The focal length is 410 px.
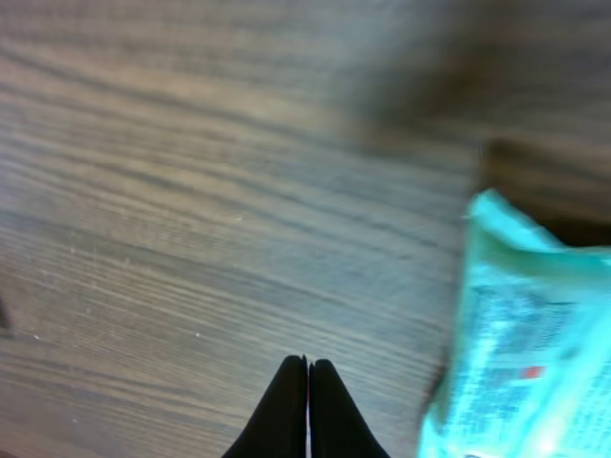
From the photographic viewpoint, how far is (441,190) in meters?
0.12

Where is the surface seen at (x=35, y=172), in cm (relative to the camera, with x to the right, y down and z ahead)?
(-10.6, -2.2, 16.2)

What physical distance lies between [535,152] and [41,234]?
0.19 metres

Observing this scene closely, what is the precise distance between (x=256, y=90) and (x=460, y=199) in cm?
6.6

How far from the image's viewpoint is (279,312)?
0.538 feet

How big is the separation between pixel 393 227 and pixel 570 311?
0.178ft

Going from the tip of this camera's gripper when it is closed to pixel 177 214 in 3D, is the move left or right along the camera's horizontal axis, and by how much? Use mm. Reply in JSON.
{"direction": "left", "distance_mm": 48}

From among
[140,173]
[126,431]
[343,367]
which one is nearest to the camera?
[140,173]

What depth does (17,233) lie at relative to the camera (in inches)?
7.30

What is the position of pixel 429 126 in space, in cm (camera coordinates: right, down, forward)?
(3.3, -2.7, 11.0)

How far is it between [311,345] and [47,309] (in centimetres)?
14.1

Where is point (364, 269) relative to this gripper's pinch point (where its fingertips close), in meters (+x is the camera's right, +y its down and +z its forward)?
(0.019, -0.021, 0.046)

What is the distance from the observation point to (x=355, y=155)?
12.0cm

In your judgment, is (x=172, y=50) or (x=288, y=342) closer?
(x=172, y=50)

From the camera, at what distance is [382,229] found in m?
0.13

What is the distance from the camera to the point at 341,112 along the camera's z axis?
0.11 m

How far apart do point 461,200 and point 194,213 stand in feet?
0.30

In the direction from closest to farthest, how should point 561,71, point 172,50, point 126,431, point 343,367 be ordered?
point 561,71
point 172,50
point 343,367
point 126,431

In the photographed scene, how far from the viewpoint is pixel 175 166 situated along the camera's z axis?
0.14 meters

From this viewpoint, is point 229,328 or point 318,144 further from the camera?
point 229,328

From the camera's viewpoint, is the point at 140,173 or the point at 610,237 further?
the point at 140,173

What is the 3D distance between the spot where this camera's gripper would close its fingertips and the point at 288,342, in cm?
7.9

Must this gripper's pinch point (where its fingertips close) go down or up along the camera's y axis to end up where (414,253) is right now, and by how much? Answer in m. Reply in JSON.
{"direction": "up", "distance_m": 0.026}

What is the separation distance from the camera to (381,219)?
0.423 feet

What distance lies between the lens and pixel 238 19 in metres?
0.11

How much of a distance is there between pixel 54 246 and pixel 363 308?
0.14 meters

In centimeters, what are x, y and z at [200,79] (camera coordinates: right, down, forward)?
(-3.1, -4.4, 12.1)
